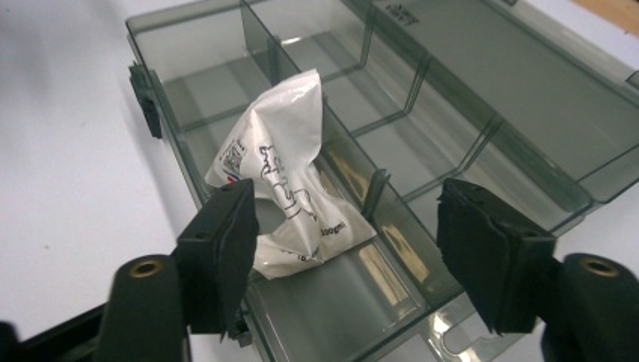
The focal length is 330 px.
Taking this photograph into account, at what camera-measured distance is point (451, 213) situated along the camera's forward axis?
91 millimetres

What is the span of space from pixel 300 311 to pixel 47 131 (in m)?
0.175

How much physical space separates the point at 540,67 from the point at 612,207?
10.8 centimetres

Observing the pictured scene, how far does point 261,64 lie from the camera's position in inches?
8.11

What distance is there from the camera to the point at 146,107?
0.533ft

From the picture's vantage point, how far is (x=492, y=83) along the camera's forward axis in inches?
8.38

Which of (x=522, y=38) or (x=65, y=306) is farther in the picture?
(x=522, y=38)

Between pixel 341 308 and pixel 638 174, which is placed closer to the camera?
pixel 341 308

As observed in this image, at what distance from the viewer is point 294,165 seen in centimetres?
14.0

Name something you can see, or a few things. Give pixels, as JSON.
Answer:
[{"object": "smoke-grey transparent plastic organiser box", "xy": [481, 113]}]

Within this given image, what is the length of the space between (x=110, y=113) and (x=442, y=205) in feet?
0.633

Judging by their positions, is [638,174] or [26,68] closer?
[638,174]

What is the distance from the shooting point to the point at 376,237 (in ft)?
0.502

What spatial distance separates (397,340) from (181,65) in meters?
0.194

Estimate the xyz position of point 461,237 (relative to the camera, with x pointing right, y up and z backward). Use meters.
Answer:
(0.038, -0.015, -0.086)

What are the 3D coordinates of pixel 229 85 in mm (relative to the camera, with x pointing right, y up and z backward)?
(-56, 61, -207)

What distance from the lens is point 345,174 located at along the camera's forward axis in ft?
0.539

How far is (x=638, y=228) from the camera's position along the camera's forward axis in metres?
0.161
